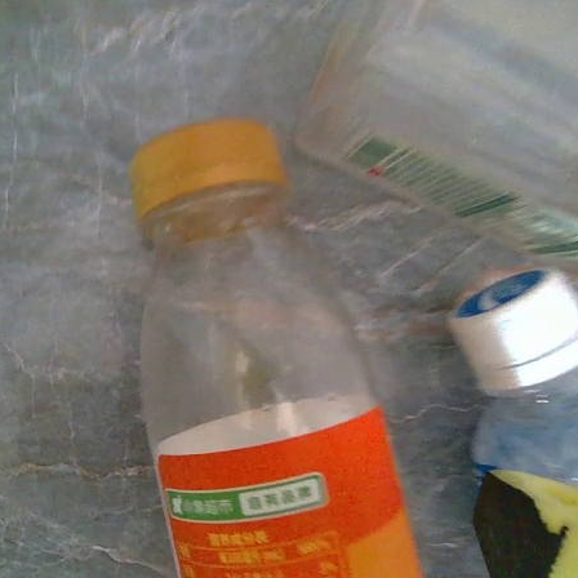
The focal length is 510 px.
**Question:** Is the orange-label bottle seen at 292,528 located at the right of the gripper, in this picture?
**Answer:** Yep

